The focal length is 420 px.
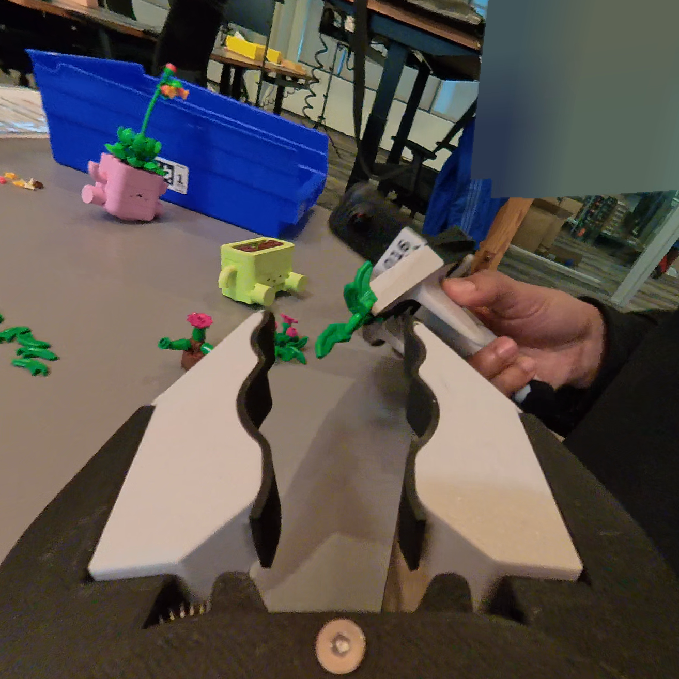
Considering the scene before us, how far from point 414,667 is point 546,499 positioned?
38 millimetres

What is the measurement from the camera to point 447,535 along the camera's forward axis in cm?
6.6

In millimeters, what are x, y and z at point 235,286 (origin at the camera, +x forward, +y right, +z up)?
(349, -86, 43)

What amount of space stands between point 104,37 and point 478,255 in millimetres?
2276

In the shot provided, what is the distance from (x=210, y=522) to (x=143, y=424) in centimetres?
3.2

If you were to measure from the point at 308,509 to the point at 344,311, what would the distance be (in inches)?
9.01

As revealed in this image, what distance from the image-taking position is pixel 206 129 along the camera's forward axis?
0.44m

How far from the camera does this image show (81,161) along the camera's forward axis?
48.4 centimetres

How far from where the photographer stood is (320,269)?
0.47 meters

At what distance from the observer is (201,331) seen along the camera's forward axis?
0.26m

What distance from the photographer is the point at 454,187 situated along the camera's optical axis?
6.345ft

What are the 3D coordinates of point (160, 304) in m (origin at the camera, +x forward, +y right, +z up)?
(0.320, -0.135, 0.025)

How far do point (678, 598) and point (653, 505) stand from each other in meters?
0.17

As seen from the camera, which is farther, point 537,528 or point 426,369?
point 426,369

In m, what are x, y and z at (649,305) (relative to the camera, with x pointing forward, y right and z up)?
(3.741, 2.812, 0.295)

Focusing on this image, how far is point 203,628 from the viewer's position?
0.05 m

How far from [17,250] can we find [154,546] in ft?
1.15

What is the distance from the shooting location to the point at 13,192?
15.77 inches

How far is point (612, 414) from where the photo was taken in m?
0.24
